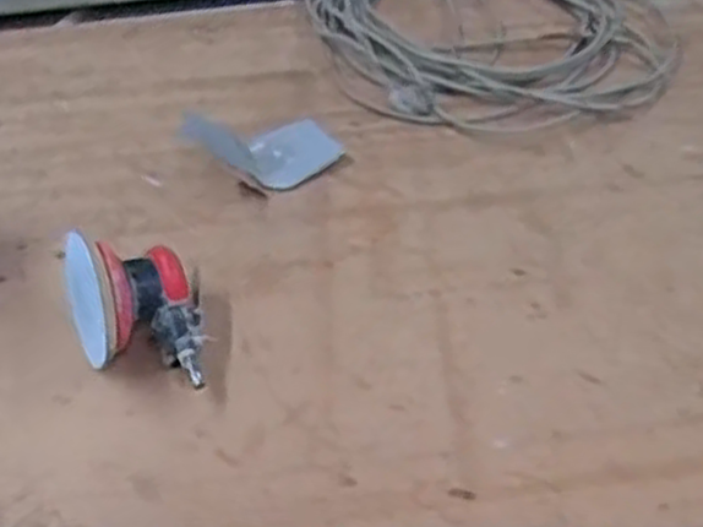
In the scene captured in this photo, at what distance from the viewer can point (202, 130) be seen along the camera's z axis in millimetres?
973

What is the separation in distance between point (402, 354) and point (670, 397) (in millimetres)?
225

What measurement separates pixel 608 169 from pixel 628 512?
0.383 metres

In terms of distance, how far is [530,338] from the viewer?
79.9cm

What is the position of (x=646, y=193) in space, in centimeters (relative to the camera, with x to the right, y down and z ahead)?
(28.4, -6.8, 88.7)

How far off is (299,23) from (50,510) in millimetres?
699

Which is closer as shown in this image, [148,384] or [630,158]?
[148,384]

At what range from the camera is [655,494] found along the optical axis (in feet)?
2.261

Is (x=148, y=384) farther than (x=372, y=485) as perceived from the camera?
Yes

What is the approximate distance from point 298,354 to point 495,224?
236 mm

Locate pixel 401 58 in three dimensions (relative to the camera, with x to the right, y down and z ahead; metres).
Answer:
(0.056, -0.231, 1.055)

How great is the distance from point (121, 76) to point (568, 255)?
0.625m

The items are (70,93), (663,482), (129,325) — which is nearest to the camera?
(663,482)

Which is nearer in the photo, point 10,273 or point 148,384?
point 148,384

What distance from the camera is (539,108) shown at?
39.22 inches

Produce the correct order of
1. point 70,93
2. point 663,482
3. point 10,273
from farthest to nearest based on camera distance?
point 70,93 > point 10,273 > point 663,482

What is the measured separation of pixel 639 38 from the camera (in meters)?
1.074

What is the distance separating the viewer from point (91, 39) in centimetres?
120.5

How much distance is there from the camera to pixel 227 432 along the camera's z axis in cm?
76.3

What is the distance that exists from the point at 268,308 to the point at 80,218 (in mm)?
241

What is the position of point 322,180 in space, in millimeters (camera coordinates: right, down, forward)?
(-30, -85, 968)

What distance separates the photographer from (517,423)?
29.54 inches

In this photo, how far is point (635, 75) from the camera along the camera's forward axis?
41.00 inches
